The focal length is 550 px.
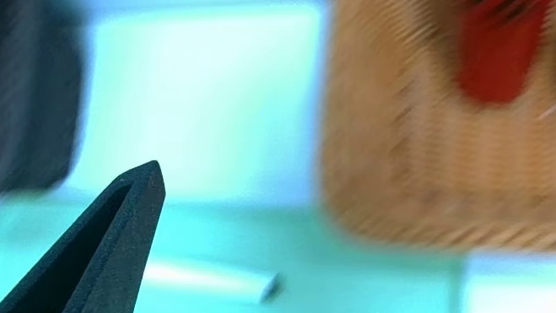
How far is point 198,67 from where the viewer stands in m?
0.465

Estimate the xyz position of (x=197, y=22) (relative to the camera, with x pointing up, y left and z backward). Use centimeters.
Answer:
(11.1, 6.6, -47.8)

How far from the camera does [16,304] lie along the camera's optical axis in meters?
0.081

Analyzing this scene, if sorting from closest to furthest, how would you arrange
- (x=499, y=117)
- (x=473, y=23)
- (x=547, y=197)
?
(x=473, y=23) → (x=547, y=197) → (x=499, y=117)

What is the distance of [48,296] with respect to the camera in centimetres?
8.6

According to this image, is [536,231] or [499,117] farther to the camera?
[499,117]

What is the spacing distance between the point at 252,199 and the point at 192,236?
2.10 inches

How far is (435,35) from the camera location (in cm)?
39.4

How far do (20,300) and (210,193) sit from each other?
1.128 feet

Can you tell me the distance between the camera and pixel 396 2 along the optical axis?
371 mm

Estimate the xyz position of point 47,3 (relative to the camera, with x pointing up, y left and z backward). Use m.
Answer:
(0.111, 0.168, -0.426)

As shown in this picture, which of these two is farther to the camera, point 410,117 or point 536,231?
point 410,117

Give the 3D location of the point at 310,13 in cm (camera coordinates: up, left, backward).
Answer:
(11.3, -2.7, -44.7)

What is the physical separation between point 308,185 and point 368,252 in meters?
0.068

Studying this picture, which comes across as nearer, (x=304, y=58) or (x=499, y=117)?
(x=499, y=117)

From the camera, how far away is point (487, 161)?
14.27 inches

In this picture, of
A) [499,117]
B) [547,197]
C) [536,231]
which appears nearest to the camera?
[536,231]

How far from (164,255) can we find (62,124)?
136 millimetres

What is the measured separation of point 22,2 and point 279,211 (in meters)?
0.233

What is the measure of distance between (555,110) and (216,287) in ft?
0.875

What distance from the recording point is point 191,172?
436 millimetres

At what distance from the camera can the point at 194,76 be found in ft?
1.519

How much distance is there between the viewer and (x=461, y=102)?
38.0 cm
